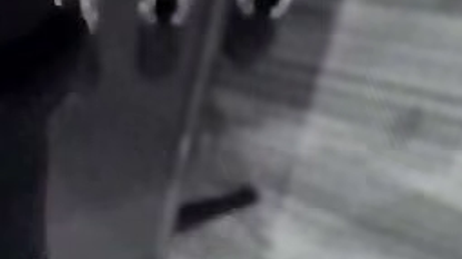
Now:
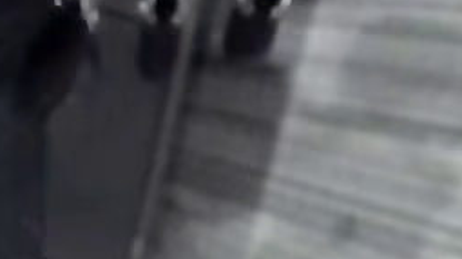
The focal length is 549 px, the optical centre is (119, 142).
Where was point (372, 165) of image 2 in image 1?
[440, 52]
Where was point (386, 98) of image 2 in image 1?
out of view
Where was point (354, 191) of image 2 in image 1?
[418, 82]
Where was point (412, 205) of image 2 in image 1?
out of view
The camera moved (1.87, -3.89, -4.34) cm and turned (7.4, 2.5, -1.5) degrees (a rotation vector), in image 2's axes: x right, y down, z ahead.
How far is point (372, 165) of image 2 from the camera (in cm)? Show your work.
Same point in image 1: (440, 52)
Lens distortion: small
With the camera's turn undone = (440, 52) rotated by (-7.4, -2.5, 1.5) degrees = (406, 133)
Disparity in x = 406 - 372 = 34 px
Pixels from centre = 406 - 119 = 287 px
Depth = (focal length · move right - pixels from centre · move ahead) / disparity = (549 · 1.87 - 287 · (-4.34)) / 34 = (1026.63 - (-1245.58)) / 34 = 2272.21 / 34 = 66.8 cm
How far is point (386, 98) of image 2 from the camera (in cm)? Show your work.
Same point in image 1: out of view, so can't triangulate
Depth by eye ≈ 65.6 cm
